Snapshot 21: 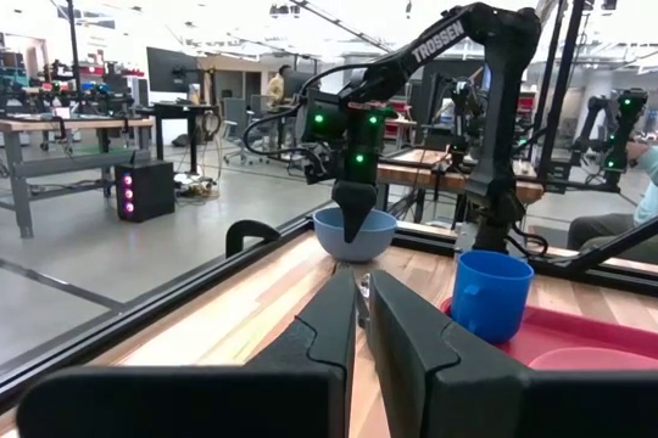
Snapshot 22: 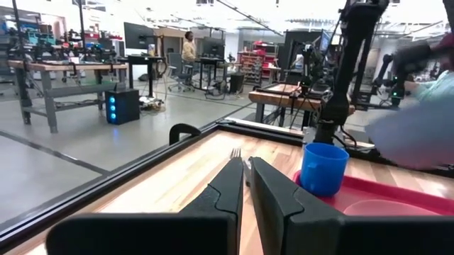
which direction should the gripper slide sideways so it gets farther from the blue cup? left
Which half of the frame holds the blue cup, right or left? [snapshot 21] right
